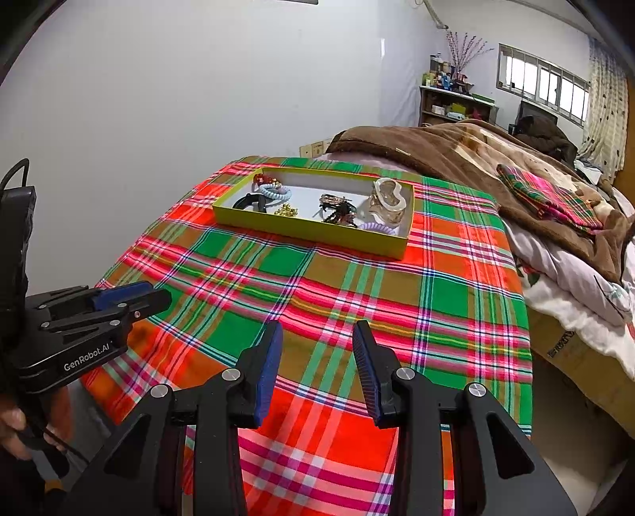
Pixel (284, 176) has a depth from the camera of 42.3 cm.
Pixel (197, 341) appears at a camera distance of 20.8 cm.
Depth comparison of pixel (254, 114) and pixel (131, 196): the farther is pixel (254, 114).
